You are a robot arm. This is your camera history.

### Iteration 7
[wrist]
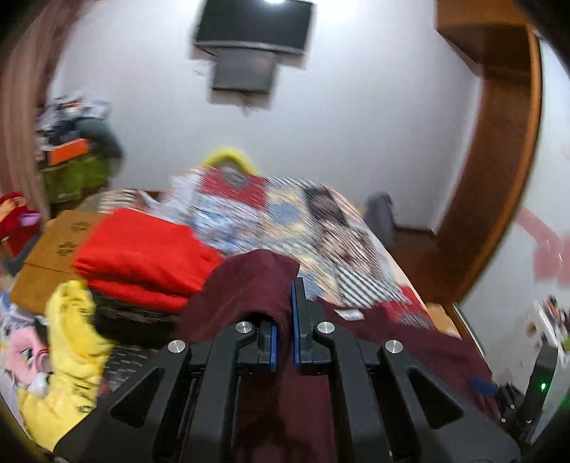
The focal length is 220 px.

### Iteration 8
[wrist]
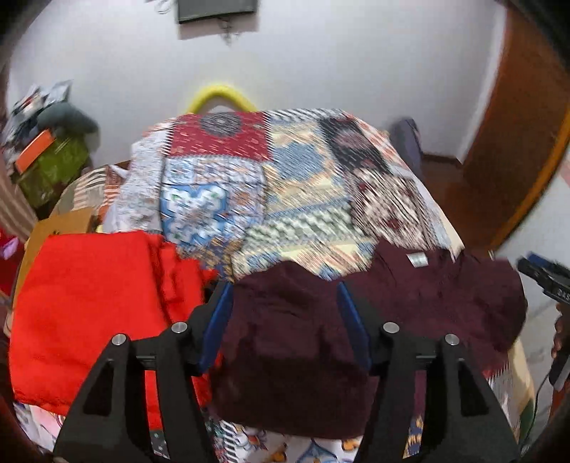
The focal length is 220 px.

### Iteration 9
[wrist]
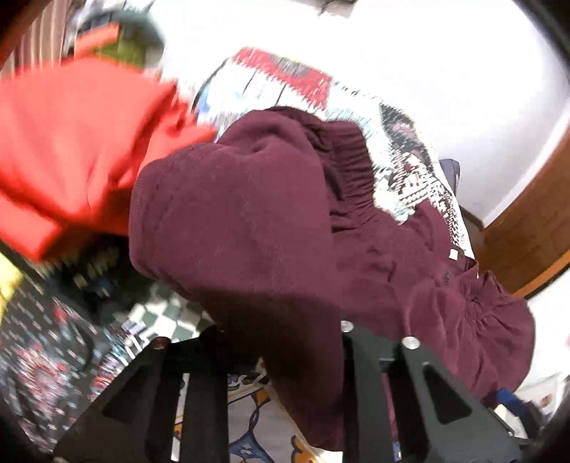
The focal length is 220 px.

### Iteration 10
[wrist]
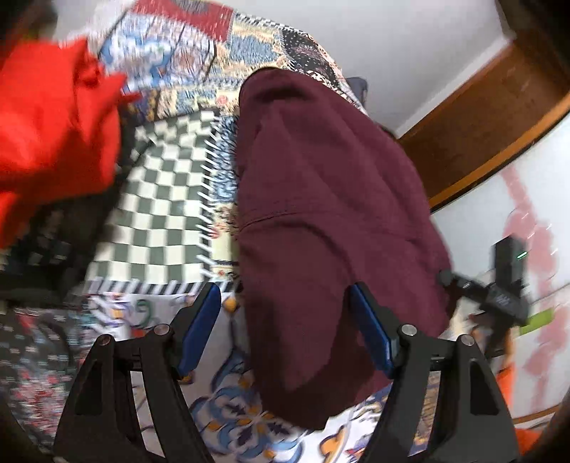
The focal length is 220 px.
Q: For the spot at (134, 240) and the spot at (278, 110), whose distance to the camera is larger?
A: The spot at (278, 110)
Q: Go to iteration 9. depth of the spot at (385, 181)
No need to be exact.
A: About 1 foot
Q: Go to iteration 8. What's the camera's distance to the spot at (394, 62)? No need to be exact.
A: About 3 feet
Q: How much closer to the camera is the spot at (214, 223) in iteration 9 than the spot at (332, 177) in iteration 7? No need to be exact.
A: 5 feet
